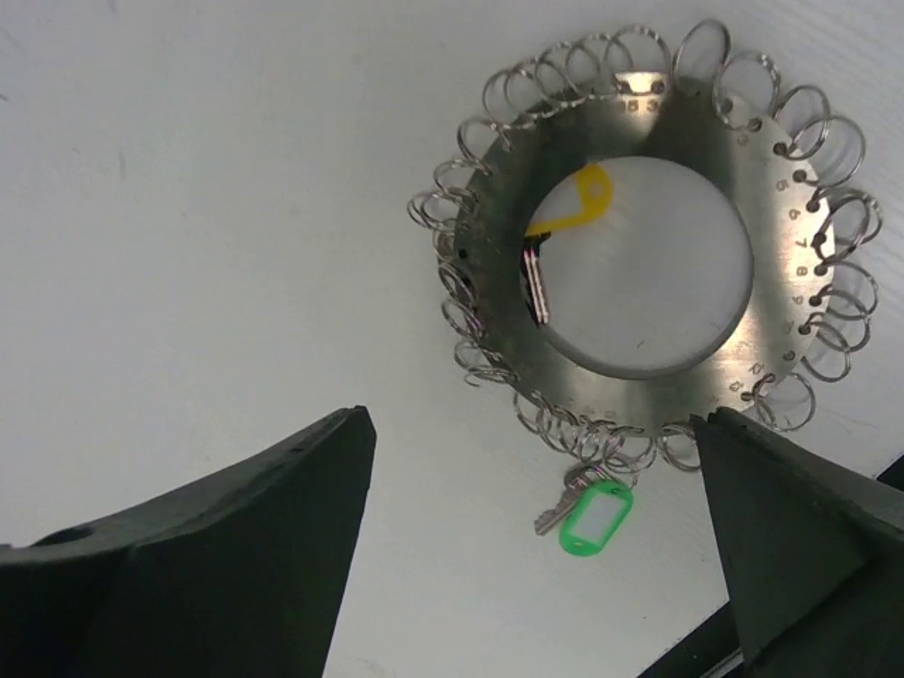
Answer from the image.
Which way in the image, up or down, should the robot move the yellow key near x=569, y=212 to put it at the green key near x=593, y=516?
down

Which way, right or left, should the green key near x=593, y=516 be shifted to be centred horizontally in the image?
left

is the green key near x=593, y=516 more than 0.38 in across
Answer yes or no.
yes

